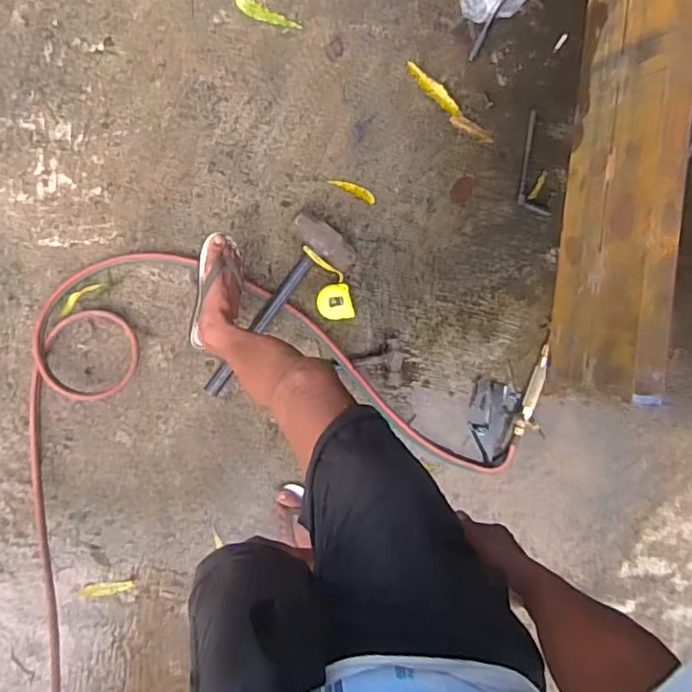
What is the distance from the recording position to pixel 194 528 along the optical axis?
4.063 ft

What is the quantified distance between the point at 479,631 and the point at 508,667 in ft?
0.12

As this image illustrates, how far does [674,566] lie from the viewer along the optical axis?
1427 mm

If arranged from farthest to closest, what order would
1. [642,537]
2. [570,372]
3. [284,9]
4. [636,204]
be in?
[642,537] → [284,9] → [570,372] → [636,204]

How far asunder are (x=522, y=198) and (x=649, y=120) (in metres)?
0.71

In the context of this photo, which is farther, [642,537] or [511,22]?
[642,537]

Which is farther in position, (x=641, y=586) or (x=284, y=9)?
(x=641, y=586)

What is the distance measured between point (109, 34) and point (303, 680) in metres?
1.23

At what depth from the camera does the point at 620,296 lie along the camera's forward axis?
1.993 ft

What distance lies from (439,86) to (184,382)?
2.876 ft

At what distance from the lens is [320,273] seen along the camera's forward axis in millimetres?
1208

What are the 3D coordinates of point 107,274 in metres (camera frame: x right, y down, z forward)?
(-0.518, -0.159, 1.162)

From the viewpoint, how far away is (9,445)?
1.15 meters

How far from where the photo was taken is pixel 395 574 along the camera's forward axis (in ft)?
1.95

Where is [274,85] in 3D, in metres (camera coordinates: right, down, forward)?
(-0.160, -0.582, 1.150)

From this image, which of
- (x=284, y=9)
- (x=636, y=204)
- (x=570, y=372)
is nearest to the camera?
(x=636, y=204)

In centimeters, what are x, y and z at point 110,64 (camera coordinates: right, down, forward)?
(-52.1, -62.2, 112.2)

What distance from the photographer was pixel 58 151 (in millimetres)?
1131

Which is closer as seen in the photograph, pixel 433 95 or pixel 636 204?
pixel 636 204

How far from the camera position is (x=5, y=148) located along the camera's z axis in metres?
1.12

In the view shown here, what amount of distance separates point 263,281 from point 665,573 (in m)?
1.17

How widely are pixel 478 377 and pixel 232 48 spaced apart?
930 mm

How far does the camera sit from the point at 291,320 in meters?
1.22
